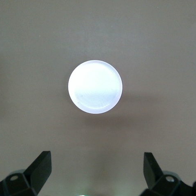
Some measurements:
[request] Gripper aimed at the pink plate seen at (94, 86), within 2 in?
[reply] no
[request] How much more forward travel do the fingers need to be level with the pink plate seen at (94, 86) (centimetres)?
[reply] 39.5
